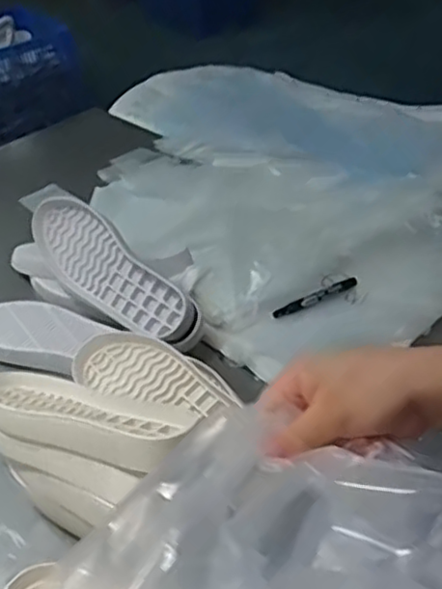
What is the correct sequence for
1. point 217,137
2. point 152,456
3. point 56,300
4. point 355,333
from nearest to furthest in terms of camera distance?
point 152,456, point 355,333, point 56,300, point 217,137

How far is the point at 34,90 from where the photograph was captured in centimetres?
197.7

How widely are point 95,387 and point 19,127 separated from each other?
4.867 feet

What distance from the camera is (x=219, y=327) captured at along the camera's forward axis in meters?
0.83

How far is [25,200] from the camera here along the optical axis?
1.05m

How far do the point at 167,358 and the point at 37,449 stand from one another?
16.0 cm

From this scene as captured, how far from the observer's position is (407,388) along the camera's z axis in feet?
1.33

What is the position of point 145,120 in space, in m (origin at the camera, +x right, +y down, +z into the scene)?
(-0.120, -0.277, 1.147)

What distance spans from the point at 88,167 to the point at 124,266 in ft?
1.09

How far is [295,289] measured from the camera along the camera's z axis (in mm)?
819

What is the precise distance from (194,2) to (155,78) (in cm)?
76.8

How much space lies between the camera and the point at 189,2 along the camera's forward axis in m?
1.95

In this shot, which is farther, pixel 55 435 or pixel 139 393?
pixel 139 393

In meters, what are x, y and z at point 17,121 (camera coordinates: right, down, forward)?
(-0.566, -0.479, 2.017)

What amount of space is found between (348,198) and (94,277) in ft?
1.09

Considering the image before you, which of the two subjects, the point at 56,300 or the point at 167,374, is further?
the point at 56,300

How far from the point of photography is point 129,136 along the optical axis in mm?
1133

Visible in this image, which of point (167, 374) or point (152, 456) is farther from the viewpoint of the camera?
point (167, 374)

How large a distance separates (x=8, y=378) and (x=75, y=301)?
18.0cm

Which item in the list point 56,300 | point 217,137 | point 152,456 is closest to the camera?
point 152,456

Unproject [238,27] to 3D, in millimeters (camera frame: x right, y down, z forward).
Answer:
(50, -707, 1910)

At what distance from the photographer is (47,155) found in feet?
3.69

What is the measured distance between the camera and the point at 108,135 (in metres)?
1.15
